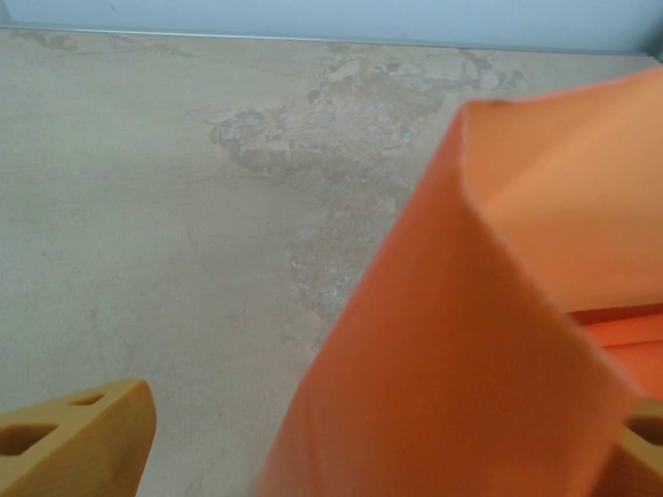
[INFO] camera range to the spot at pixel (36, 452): 6.2 centimeters
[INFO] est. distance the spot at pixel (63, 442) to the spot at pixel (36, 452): 0.4 centimeters
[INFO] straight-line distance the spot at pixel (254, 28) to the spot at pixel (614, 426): 54.0 centimeters
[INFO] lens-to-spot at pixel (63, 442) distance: 6.5 centimeters
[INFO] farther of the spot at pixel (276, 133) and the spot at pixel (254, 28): the spot at pixel (254, 28)
